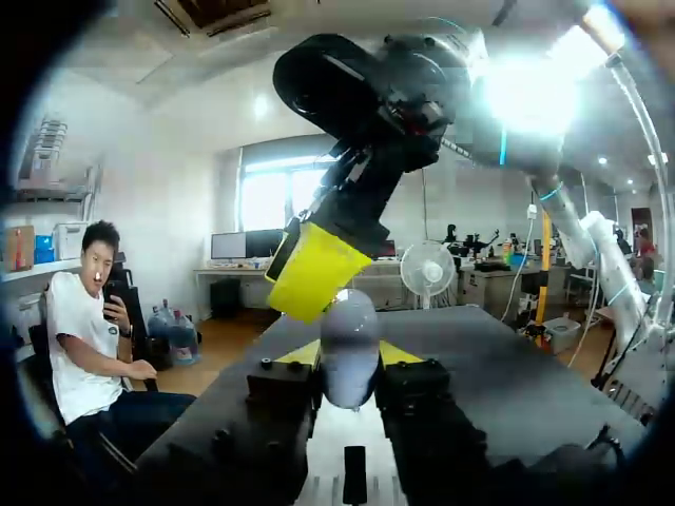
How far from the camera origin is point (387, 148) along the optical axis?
0.344 feet

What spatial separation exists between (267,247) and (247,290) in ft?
2.772

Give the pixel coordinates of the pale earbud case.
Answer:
(350,322)

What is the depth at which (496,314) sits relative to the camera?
4.446 feet

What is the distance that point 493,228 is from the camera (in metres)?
2.651

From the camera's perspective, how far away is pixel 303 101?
11.3cm

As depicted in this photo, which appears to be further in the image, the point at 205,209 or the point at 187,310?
the point at 205,209

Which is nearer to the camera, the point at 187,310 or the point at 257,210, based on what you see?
the point at 187,310

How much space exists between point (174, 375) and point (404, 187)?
328.7cm

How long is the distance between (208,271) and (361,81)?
275.6cm

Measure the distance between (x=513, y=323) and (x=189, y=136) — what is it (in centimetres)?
414.5

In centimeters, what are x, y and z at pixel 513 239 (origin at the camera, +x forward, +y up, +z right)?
(209.7, 21.4, 196.5)

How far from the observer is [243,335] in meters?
2.144

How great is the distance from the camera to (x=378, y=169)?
10.6 cm

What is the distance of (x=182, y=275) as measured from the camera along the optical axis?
2.158 metres

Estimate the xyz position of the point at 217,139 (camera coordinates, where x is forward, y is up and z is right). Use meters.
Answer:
(2.438, 1.683, -1.844)

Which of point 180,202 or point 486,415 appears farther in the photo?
point 180,202

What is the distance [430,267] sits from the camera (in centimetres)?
112.9
